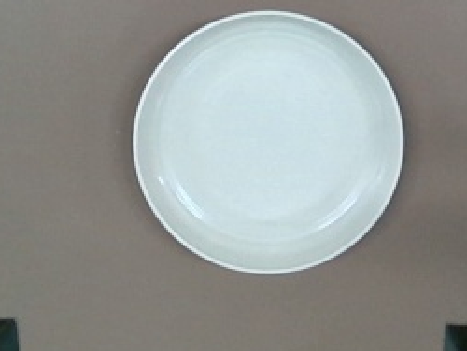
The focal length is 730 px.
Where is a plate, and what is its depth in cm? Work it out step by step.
Position in the image: (269, 131)
Edges: (133, 142), (402, 142)
Size in the image = 402 − 133 = 269 px
Real size ≈ 19.8 cm
Distance from the camera = focal length × real size ÷ size in the image = 730 × 19.8 ÷ 269 = 53.7 cm
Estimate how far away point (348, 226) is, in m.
0.551
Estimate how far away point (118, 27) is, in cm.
53.8
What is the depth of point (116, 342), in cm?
57.8
